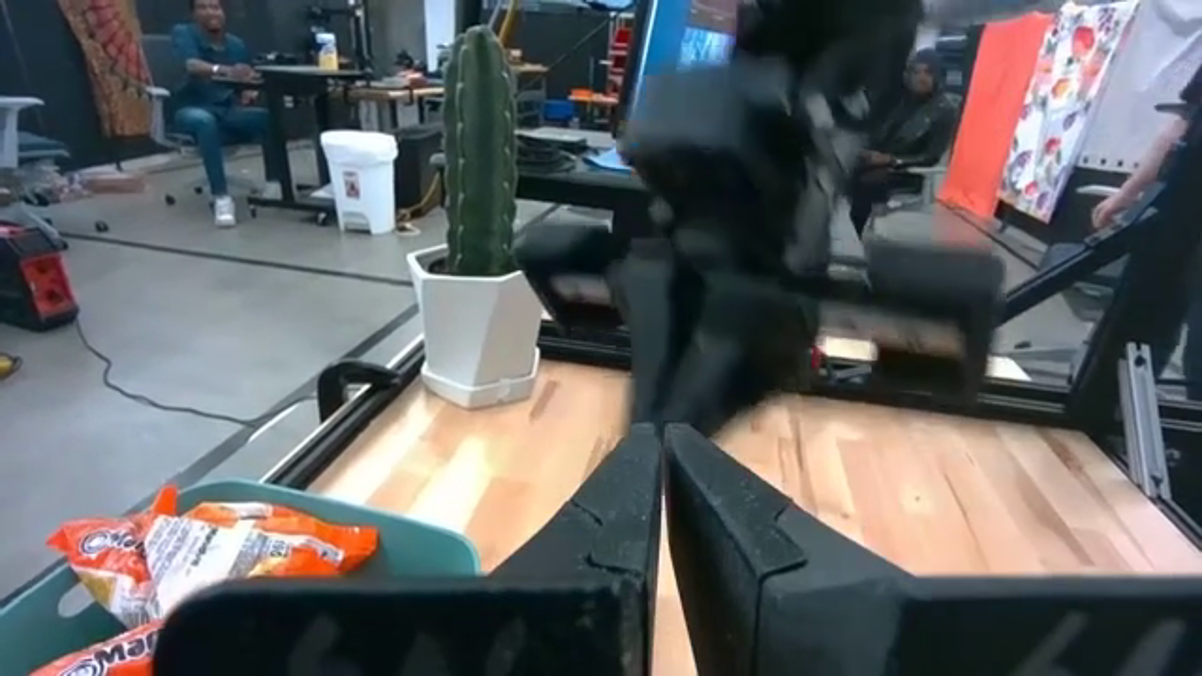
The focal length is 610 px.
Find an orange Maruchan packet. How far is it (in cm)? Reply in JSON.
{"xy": [344, 543], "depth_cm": 33.8}
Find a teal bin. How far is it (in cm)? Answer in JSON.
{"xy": [423, 551], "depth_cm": 35.7}
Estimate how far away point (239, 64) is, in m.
3.678
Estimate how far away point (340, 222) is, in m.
3.838
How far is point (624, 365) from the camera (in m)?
0.708
